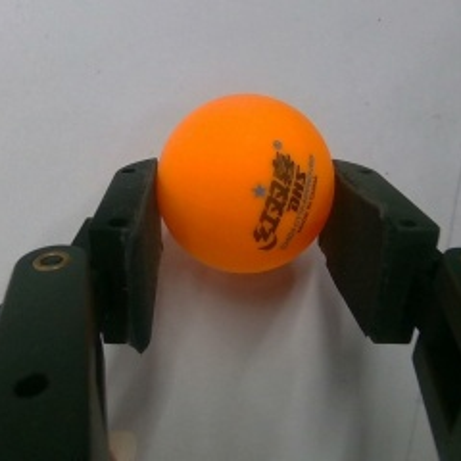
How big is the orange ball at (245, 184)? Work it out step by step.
Physical span ≈ 3.3 cm
Opposite edges: (245, 95), (245, 271)
Span in the image = 271 - 95 = 176 px
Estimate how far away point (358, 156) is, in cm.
13.4
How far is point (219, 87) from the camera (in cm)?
13.9
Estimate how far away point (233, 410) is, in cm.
9.6
